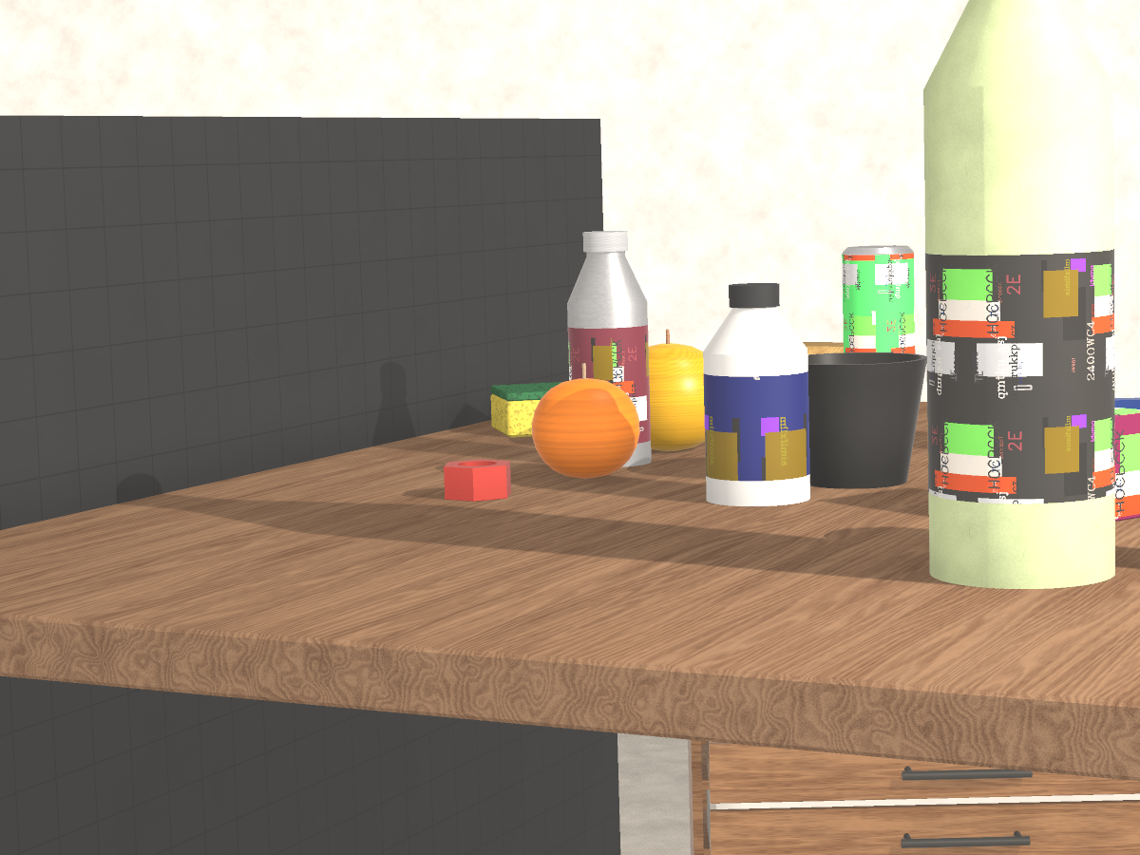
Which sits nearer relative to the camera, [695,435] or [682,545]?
[682,545]

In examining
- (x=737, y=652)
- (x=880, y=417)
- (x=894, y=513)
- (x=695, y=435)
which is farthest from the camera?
(x=695, y=435)

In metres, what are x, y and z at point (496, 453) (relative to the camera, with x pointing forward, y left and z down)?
(1.686, 0.052, 0.018)

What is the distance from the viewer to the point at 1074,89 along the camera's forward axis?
1.08 meters

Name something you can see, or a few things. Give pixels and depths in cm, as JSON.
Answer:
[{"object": "nut", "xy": [477, 480], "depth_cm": 144.8}, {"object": "cup", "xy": [863, 417], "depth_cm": 144.2}]

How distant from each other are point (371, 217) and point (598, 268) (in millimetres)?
230

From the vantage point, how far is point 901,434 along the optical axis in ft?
4.77

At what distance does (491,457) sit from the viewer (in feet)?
5.46

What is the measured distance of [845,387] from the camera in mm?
1438

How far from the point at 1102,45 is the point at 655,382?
270.8cm

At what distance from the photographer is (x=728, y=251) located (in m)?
4.17

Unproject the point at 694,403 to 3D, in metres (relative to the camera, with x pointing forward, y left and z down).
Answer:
(1.633, -0.086, -0.017)

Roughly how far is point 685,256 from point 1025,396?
3.09 m

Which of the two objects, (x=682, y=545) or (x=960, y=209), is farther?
(x=682, y=545)

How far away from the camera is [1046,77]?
3.551ft

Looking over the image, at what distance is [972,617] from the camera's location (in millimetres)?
1045

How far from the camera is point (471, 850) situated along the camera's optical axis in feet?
6.22

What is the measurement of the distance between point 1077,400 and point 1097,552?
0.07 metres
